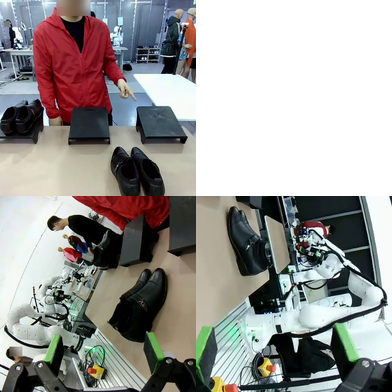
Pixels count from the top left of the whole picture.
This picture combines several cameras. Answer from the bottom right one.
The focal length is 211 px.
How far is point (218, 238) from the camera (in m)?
0.67
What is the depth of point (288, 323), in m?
1.00
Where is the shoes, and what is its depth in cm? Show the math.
Position in the image: (245, 242)
Opposite edges: (236, 207), (258, 273)
Span in the image = √((258 - 236)² + (273 - 207)²) = 70 px
Actual span ≈ 26.5 cm
Distance from the camera = focal length × actual span / span in the image = 211 × 26.5 / 70 = 79.9 cm
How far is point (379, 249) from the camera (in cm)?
410.7
